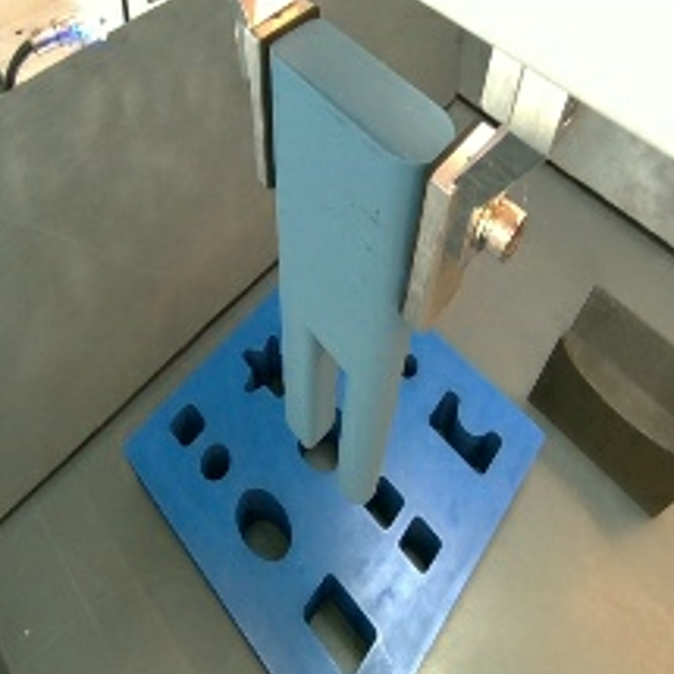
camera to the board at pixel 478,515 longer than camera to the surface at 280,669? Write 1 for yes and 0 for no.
1

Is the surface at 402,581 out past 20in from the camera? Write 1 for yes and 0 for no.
0

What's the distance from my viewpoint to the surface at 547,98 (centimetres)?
8.8cm

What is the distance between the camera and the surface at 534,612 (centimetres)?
37.7cm

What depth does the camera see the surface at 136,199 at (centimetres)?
41.8cm

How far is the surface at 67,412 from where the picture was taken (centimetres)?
40.2cm

